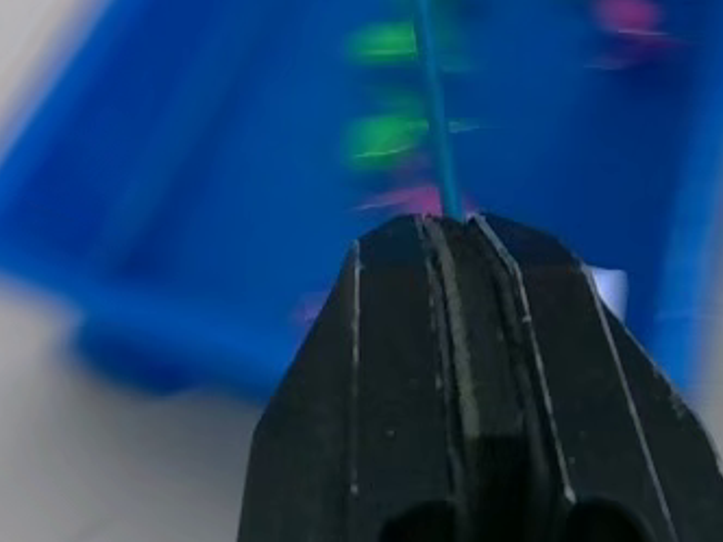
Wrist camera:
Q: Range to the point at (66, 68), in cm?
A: Looks like 25.6 centimeters.
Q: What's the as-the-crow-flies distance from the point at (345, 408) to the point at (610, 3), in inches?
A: About 11.4 inches apart.
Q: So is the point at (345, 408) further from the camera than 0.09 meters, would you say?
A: No.
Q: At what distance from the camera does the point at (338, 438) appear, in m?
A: Maybe 0.061 meters.
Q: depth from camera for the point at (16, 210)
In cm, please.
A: Somewhere near 24.5 centimeters.
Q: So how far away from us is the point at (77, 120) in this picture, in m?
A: The depth is 0.259 meters.
